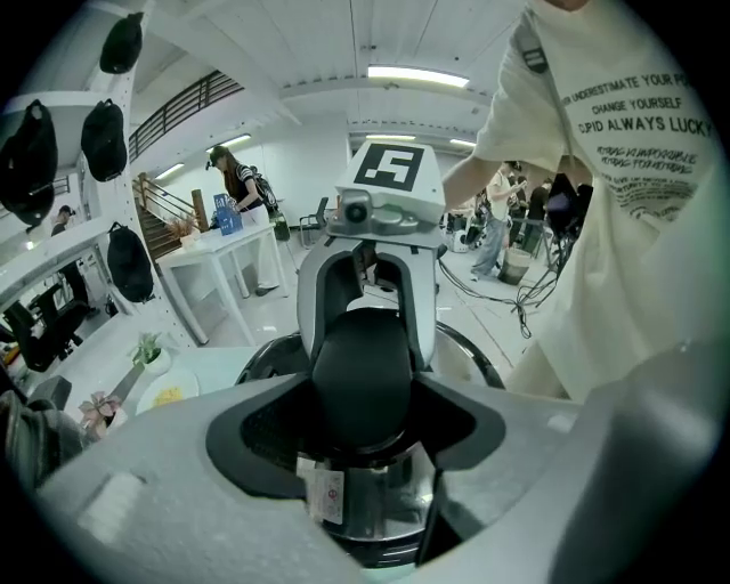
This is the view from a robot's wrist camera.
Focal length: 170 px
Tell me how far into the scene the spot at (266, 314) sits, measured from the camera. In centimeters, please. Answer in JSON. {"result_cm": 153.1}
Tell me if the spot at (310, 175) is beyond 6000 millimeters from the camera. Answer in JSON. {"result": false}
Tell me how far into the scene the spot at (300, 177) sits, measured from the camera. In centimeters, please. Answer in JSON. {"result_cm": 333.0}
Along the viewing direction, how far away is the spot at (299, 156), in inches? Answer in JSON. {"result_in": 123.0}
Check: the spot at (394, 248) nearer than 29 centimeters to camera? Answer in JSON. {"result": true}
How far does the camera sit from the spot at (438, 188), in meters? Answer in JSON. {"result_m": 0.115}
